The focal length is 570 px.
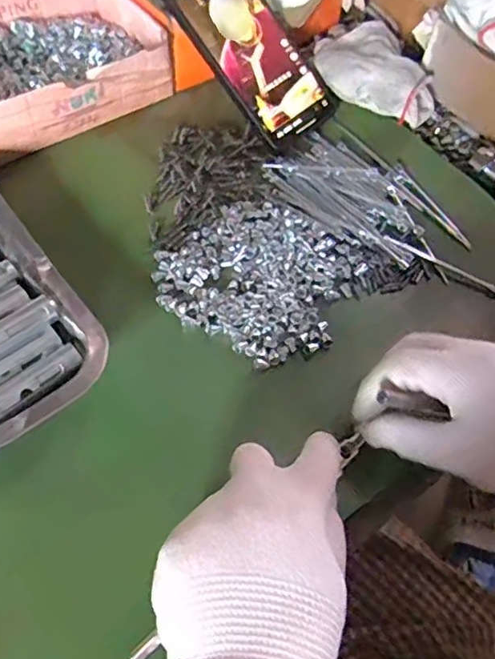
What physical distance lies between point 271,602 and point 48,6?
51.0 centimetres

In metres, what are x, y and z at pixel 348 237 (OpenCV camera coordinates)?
(0.074, -0.068, 0.418)

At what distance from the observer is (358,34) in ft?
1.643

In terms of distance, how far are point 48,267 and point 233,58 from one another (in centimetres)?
22.6

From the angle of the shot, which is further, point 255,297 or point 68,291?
point 255,297

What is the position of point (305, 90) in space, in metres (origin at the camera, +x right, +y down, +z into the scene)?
(0.047, -0.195, 0.464)

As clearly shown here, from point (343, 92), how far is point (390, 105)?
0.046 meters

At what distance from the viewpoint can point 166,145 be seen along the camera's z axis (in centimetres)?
45.1

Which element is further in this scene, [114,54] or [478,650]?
[114,54]

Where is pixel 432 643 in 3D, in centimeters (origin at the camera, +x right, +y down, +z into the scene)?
(12.6, 21.4, 38.2)

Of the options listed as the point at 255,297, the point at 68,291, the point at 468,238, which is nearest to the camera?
the point at 68,291

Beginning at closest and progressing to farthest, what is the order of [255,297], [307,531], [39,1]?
[307,531]
[255,297]
[39,1]

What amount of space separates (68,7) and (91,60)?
0.072 meters

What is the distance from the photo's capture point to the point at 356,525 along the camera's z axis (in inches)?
16.97

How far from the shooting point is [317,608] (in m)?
0.231

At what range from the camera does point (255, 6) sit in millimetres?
457

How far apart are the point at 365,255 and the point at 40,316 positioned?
22.7 cm

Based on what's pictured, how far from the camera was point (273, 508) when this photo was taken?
0.249 meters

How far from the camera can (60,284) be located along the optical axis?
35.4cm

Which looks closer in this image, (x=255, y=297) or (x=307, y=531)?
(x=307, y=531)

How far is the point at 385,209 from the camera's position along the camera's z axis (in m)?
0.429

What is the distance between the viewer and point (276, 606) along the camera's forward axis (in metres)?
0.226

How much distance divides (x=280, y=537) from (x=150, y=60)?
0.374 m
